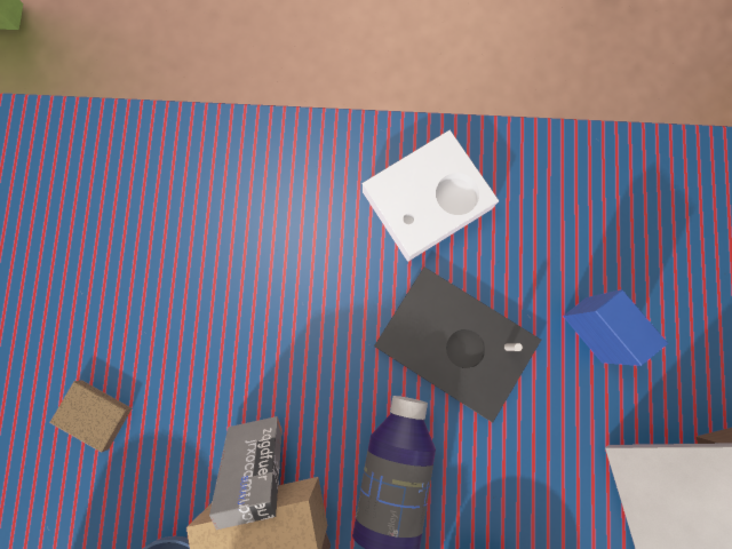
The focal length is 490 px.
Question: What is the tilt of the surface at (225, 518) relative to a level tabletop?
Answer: 34 deg.

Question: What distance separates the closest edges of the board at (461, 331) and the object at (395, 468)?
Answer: 19 mm.

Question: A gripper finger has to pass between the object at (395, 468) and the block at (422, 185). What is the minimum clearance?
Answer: 123 mm.

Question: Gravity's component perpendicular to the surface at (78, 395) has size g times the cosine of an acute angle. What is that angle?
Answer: 0 deg.

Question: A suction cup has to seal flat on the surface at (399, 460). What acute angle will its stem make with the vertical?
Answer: 5 deg.

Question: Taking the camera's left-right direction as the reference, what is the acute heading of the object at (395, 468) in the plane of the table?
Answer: 79 deg.

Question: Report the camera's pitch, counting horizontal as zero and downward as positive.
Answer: 82 deg.

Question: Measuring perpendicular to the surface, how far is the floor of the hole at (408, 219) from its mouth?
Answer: 8 mm.

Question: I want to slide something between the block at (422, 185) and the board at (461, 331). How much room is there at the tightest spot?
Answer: 13 mm.

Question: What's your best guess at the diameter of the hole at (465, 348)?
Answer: 35 mm.

